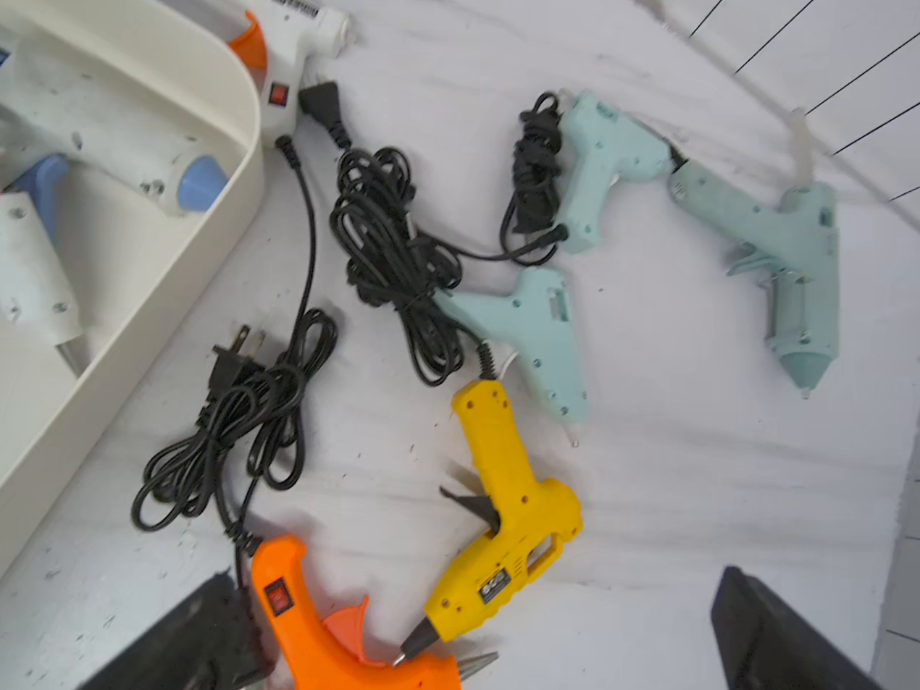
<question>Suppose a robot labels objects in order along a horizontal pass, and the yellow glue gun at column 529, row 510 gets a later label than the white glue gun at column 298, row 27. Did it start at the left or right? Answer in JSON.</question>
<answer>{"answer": "left"}</answer>
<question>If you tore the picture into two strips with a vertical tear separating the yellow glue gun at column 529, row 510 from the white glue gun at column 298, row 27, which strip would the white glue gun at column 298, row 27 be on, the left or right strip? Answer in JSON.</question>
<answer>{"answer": "left"}</answer>
